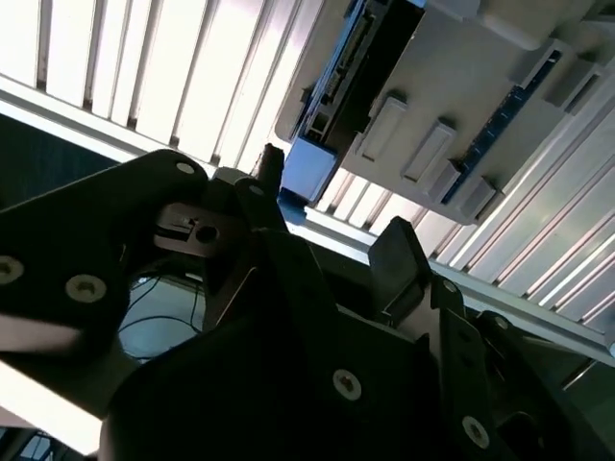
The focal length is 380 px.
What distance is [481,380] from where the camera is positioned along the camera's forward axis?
0.08m

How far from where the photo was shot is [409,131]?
31.5 centimetres

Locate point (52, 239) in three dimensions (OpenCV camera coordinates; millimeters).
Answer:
(-48, 2, 71)

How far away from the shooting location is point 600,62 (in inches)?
10.95

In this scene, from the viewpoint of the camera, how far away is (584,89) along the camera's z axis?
0.27m

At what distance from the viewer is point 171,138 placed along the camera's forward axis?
13.65 inches

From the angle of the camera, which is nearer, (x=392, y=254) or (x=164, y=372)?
(x=164, y=372)

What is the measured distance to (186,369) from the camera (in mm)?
64

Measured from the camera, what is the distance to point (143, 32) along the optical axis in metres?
0.30

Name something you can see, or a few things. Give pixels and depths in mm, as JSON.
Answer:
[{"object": "holder", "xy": [461, 96], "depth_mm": 299}]

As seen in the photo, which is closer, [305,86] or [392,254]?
[392,254]

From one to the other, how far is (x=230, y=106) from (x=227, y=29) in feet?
0.20

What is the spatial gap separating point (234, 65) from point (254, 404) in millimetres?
296

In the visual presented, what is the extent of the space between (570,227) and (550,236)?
1.9 cm

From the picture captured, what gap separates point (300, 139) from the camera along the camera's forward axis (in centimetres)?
17.4

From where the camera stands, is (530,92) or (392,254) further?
(530,92)

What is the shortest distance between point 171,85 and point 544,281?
1.356 feet

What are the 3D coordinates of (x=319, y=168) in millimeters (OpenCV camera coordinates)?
(6, -28, 180)
